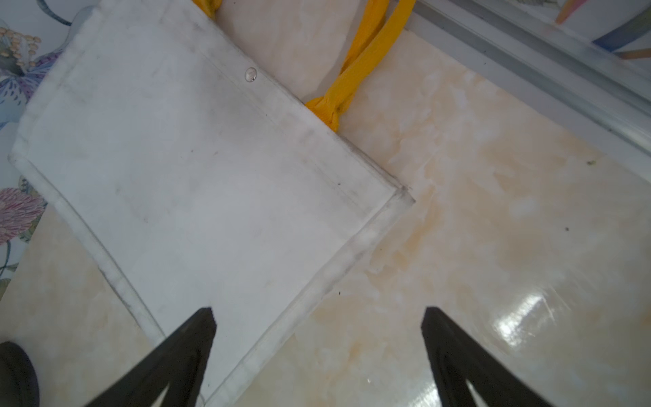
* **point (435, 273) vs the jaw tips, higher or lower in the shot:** higher
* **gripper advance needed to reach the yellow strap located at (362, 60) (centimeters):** 12.1
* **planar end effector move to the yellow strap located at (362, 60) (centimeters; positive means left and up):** -3.0, +9.6
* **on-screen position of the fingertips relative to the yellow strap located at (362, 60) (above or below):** below
